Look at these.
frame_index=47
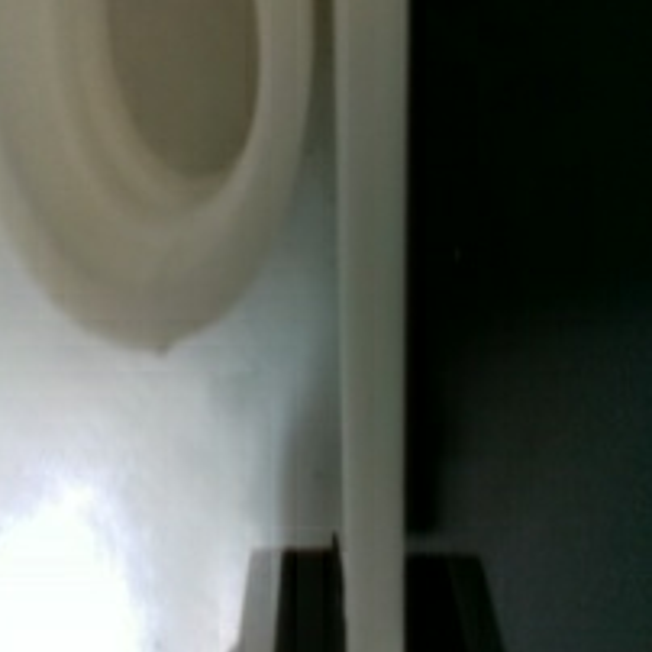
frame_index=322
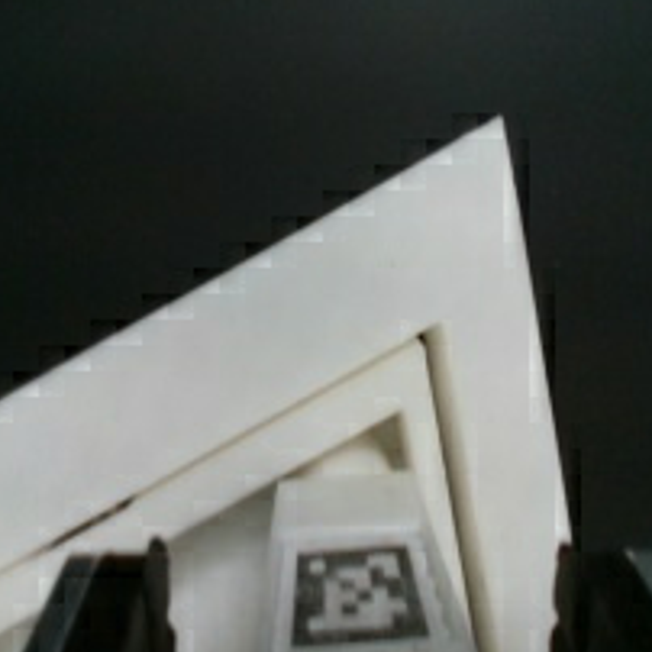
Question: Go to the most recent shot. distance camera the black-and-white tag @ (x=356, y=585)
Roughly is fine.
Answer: Roughly 79 mm

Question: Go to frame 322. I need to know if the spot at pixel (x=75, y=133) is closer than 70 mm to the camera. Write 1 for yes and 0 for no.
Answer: 0

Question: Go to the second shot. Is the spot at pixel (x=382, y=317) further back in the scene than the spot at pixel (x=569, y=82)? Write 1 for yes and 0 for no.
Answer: 0

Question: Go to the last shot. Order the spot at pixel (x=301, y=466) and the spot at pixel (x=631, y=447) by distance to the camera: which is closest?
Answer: The spot at pixel (x=301, y=466)

